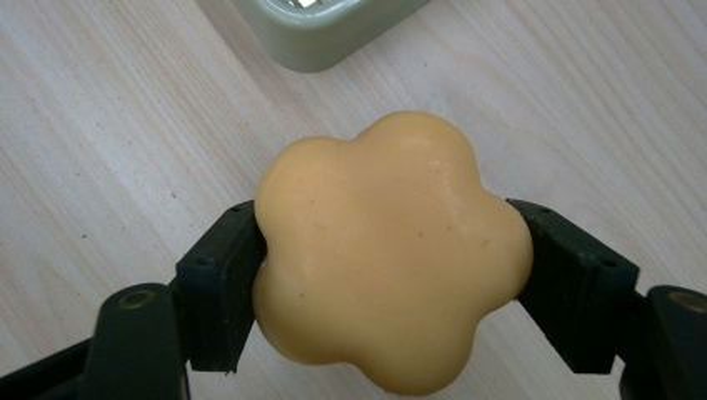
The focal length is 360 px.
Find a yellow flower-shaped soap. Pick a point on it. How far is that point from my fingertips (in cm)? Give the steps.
Where the fingertips would meet: at (381, 220), depth ≈ 11.2 cm
Yellow flower-shaped soap: at (399, 259), depth ≈ 7.2 cm
Ahead = object depth − fingertip depth = 7.2 − 11.2 = -4.0 cm
Right of the fingertips ≈ 0.0 cm
Down from the fingertips ≈ 0.5 cm
Distance = √(ahead² + right² + down²) = √((-4.0)² + 0.0² + 0.5²) = 4.0 cm
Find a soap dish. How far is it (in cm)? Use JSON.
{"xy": [310, 30], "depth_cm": 12.6}
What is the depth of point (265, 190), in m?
0.08
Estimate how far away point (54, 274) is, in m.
0.14
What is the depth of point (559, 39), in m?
0.17
